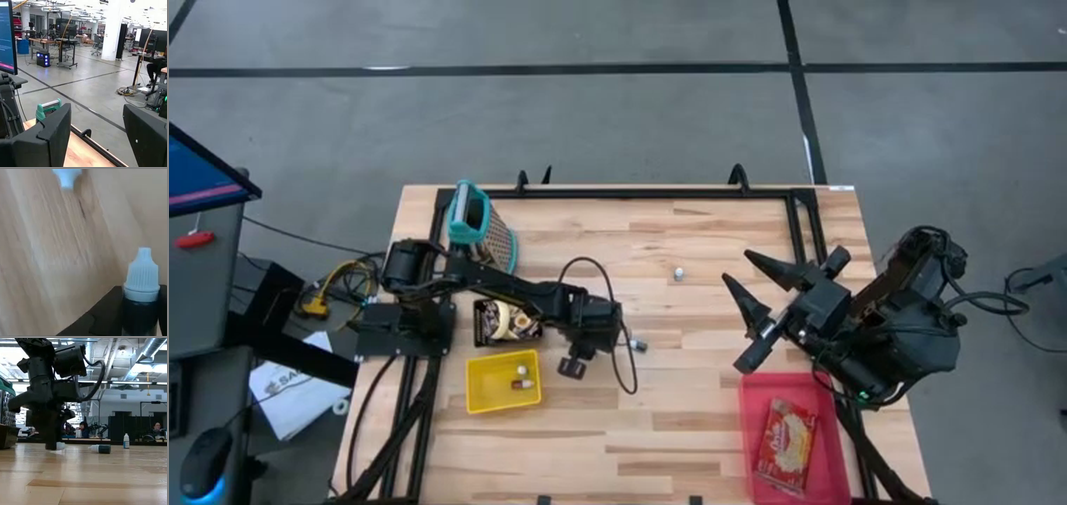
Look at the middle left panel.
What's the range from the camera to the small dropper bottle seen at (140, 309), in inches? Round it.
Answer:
3 inches
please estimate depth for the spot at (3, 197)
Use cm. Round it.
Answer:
13 centimetres
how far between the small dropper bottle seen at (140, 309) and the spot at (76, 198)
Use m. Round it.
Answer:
0.07 metres
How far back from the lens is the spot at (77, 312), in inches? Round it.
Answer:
5 inches
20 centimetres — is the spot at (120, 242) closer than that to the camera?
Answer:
yes
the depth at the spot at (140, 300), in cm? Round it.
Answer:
9 centimetres
